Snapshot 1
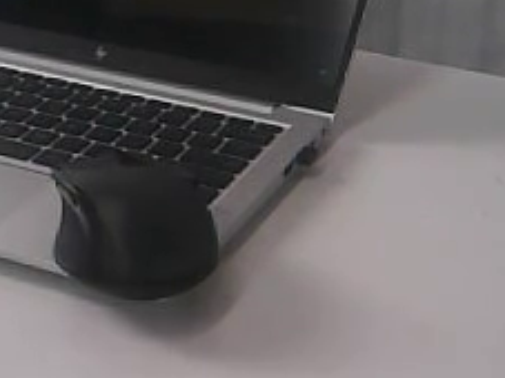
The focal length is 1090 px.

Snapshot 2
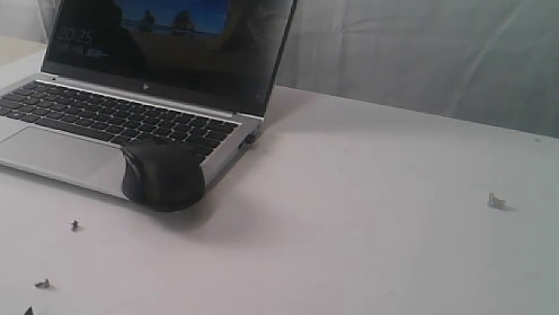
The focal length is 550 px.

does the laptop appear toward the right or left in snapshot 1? left
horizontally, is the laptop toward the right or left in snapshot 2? left
